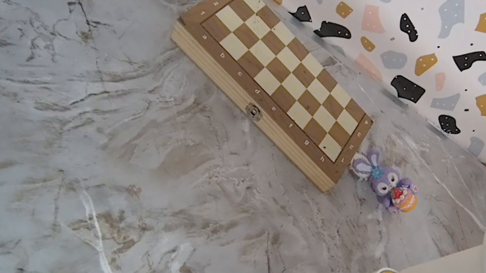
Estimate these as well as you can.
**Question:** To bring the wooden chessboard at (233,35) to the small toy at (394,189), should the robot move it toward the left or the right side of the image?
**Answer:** Right.

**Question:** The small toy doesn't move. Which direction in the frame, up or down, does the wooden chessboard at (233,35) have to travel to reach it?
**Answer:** Down.

